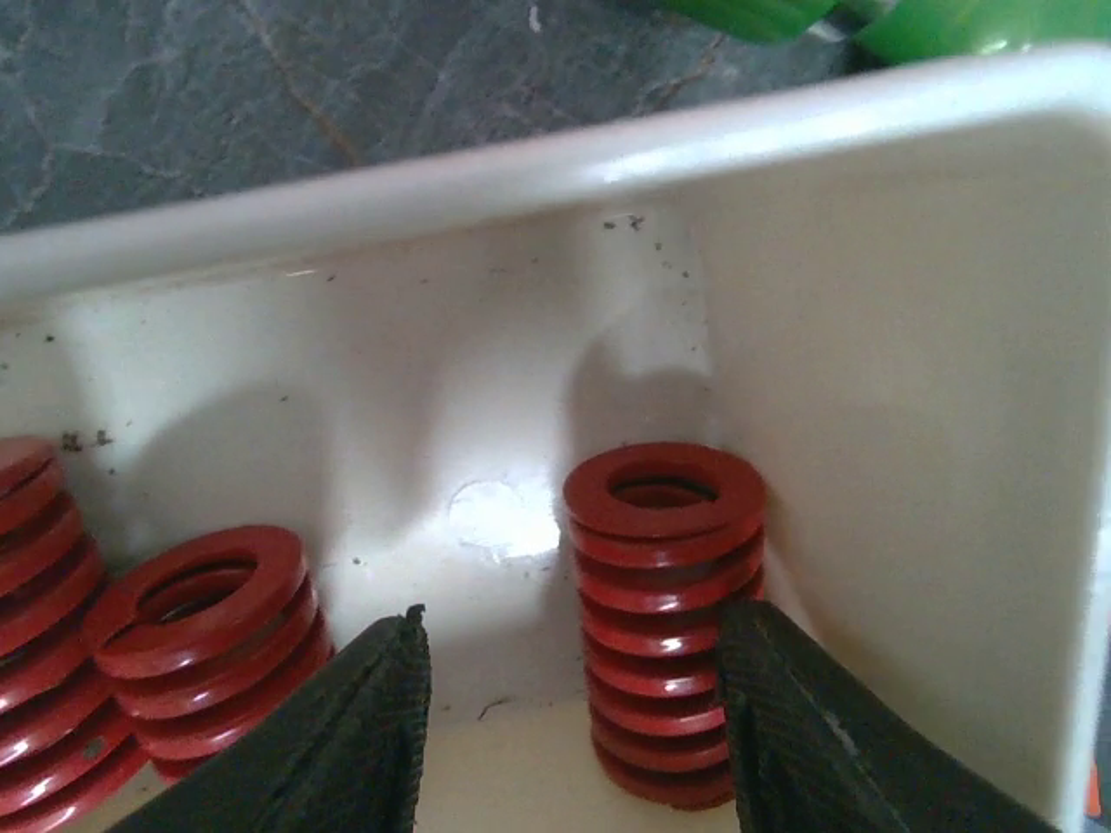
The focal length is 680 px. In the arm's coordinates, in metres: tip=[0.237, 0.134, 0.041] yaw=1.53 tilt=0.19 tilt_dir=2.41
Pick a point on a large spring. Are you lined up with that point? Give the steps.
Large spring: at (210, 632)
Spot straight below the gripper: (541, 554)
Offset right in the picture ≈ -0.045 m
Offset up in the picture ≈ 0.007 m (as if seen from straight overhead; perspective puts the point's pixel below the landing spot)
Picture right, in the arm's axes = (cos(yaw), sin(yaw)) = (cos(1.53), sin(1.53)) = (0.041, 0.999)
Picture up, in the arm's axes = (-sin(yaw), cos(yaw)) = (-0.999, 0.041)
Move = offset right * picture right + offset up * picture up = -0.045 * (0.041, 0.999) + 0.007 * (-0.999, 0.041) = (-0.009, -0.045) m
Goal = tip + move = (0.237, 0.134) + (-0.009, -0.045) = (0.228, 0.089) m
Length of the move = sqrt((-0.009)^2 + (-0.045)^2) = 0.046 m
Lined up (within 0.02 m)? 0.046 >= 0.02, so no
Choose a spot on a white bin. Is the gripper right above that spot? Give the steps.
White bin: at (731, 311)
Spot straight below the gripper: (541, 554)
Offset right in the picture ≈ 0.028 m
Offset up in the picture ≈ 0.043 m
Picture right, in the arm's axes = (cos(yaw), sin(yaw)) = (cos(1.53), sin(1.53)) = (0.041, 0.999)
Picture up, in the arm's axes = (-sin(yaw), cos(yaw)) = (-0.999, 0.041)
Move = offset right * picture right + offset up * picture up = 0.028 * (0.041, 0.999) + 0.043 * (-0.999, 0.041) = (-0.042, 0.030) m
Goal = tip + move = (0.237, 0.134) + (-0.042, 0.030) = (0.195, 0.164) m
Length of the move = sqrt((-0.042)^2 + 0.030^2) = 0.052 m
Lined up (within 0.02 m)? 0.052 >= 0.02, so no
